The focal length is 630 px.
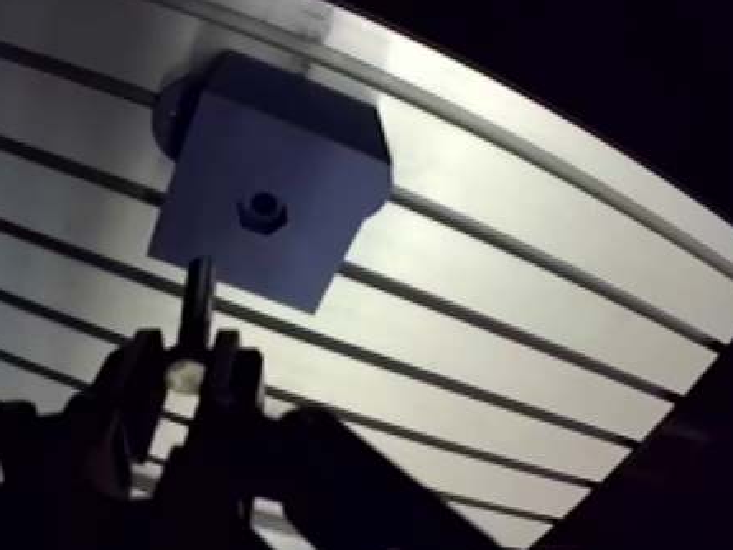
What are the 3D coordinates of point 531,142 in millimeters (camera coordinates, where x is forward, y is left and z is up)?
(301, -82, 65)

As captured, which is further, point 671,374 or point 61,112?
point 671,374

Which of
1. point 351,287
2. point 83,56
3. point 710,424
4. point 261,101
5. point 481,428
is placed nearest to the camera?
point 261,101

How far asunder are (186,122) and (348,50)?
0.263ft

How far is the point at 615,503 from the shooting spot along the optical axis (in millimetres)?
2073

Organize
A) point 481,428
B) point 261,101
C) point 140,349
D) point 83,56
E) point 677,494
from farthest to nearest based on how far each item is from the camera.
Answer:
point 677,494, point 481,428, point 83,56, point 261,101, point 140,349

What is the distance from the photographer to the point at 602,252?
1.112 ft

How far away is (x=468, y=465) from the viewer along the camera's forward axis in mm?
431

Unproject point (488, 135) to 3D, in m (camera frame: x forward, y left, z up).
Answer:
(0.306, -0.061, 0.069)

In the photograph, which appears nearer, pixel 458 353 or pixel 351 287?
pixel 351 287

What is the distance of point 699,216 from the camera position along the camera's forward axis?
0.33 meters

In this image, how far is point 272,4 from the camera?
25.8 centimetres

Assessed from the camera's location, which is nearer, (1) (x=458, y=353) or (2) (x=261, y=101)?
(2) (x=261, y=101)

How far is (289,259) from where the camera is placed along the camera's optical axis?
248 mm

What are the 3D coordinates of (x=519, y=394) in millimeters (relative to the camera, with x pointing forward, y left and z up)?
(394, -99, -76)

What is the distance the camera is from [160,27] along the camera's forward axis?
0.26m

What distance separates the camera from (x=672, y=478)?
2.04 metres

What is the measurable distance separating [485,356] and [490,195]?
0.352ft

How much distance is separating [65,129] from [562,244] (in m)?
0.27

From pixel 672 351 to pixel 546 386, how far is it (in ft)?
0.30

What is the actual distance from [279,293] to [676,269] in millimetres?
241

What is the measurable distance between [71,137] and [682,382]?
413mm

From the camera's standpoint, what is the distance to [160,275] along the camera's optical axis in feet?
1.08
